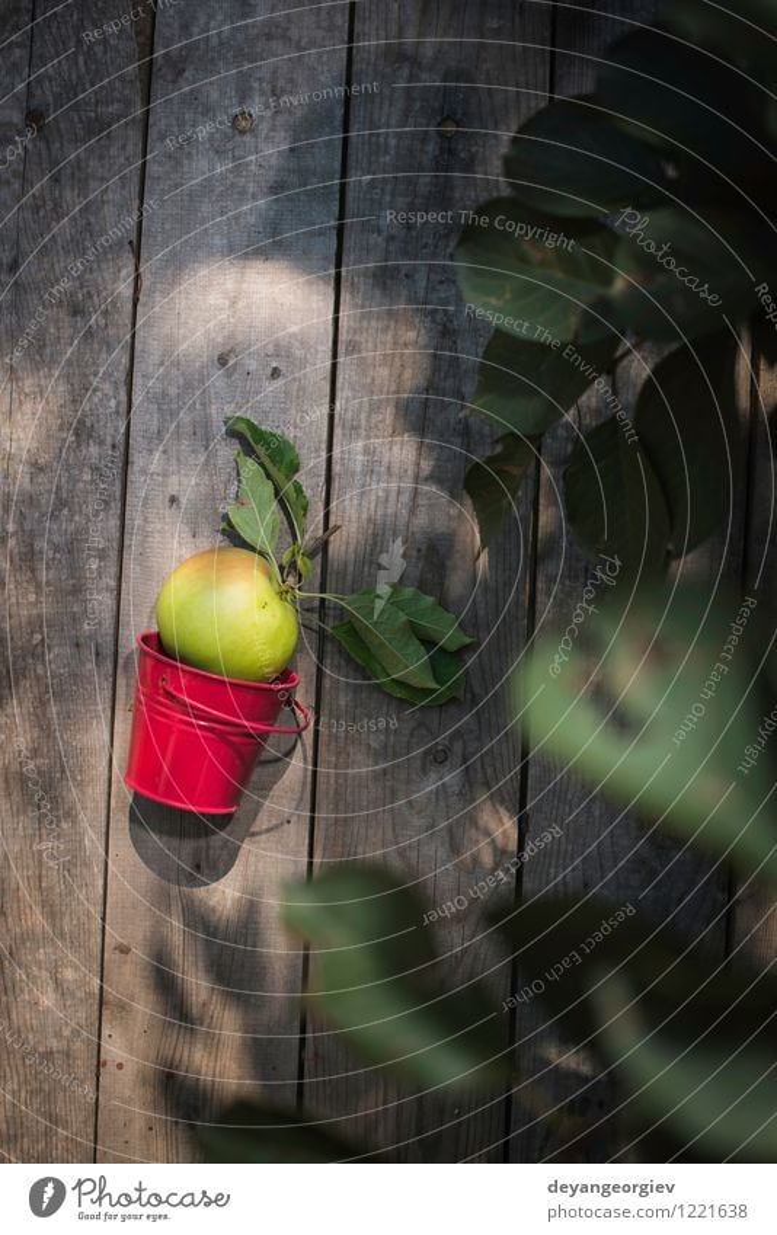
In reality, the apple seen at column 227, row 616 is 2.7 in wide.
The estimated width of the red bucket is 3.3 in.
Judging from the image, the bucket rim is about 3.2 in long.
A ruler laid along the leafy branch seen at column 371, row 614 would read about 7.0 in.
